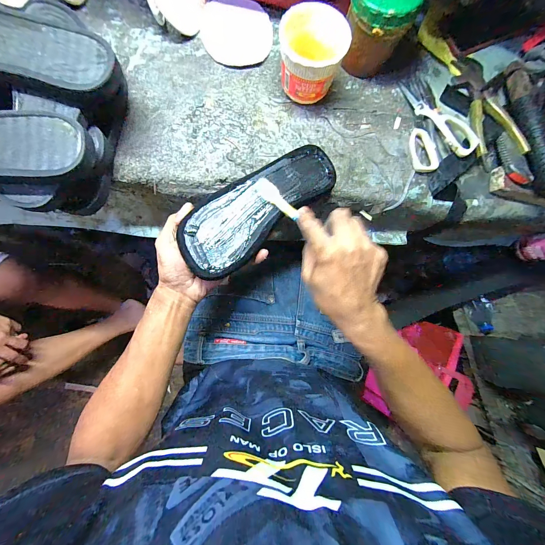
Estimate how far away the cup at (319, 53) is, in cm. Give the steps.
Edges: (313, 1), (313, 104)
Real size parallel to the image plane ~ 14.9 cm
Apparent size = 104 - 1 = 103 px
Focal length ~ 250 px
Depth = focal length * real size / apparent size = 250 * 14.9 / 103 = 36.2 cm
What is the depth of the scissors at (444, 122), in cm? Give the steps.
Edges: (401, 83), (477, 148)
Real size parallel to the image plane ~ 16.3 cm
Apparent size = sqrt((477 - 401)**2 + (148 - 83)**2) = 100 px
Depth = focal length * real size / apparent size = 250 * 16.3 / 100 = 40.8 cm
